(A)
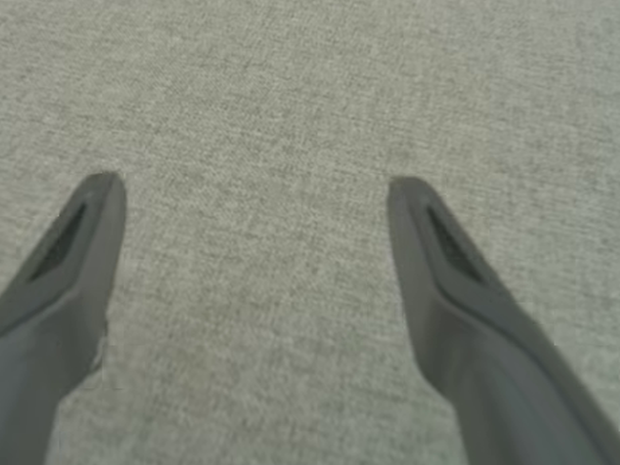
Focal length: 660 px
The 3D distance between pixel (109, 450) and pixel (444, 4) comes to 16.7 centimeters.
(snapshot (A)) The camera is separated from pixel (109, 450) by 10.5 centimeters.
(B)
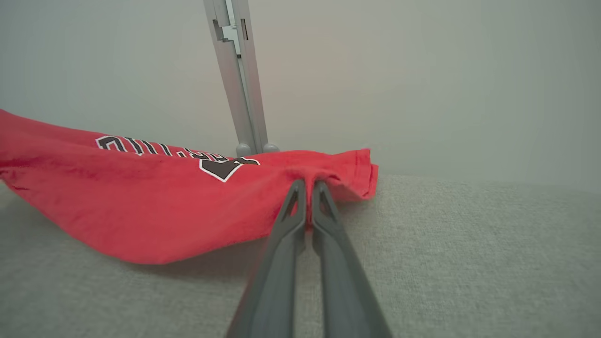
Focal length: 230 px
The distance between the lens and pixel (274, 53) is 44.9 centimeters.
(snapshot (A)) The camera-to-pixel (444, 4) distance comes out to 21.0 centimeters.
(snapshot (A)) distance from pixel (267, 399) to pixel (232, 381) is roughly 0.6 centimeters
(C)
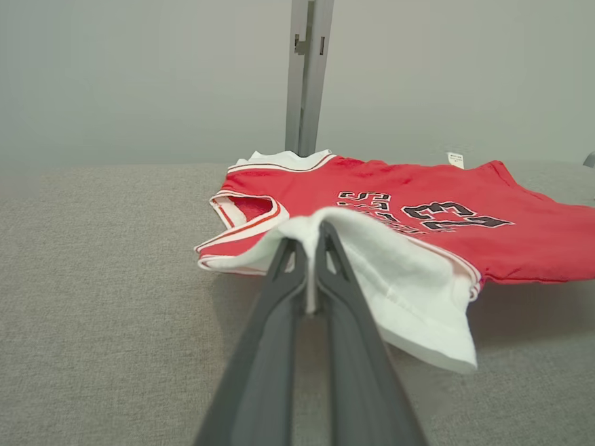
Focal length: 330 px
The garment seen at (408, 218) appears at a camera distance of 34.2 centimeters.
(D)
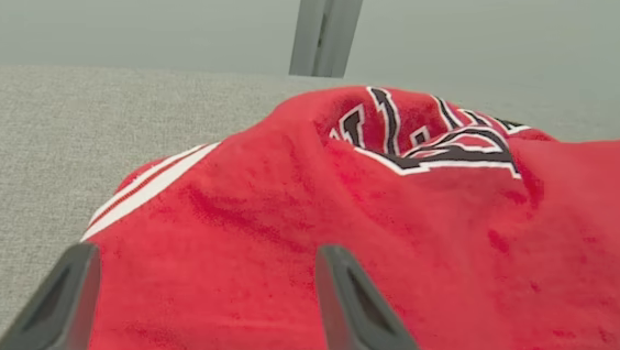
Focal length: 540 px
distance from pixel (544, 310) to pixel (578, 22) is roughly 69.6 centimeters
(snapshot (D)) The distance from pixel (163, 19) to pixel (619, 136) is 48.5 centimeters.
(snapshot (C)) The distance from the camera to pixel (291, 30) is 63.6 centimeters.
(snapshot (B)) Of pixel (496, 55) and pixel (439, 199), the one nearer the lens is pixel (439, 199).
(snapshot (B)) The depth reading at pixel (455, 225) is 19.8 centimeters.
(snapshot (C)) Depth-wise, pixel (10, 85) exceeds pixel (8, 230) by 26.0 centimeters.
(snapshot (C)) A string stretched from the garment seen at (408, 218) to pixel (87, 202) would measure 35.3 centimeters.
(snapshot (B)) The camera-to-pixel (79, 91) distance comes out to 55.0 centimeters.
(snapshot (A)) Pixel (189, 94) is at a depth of 16.0 centimeters.
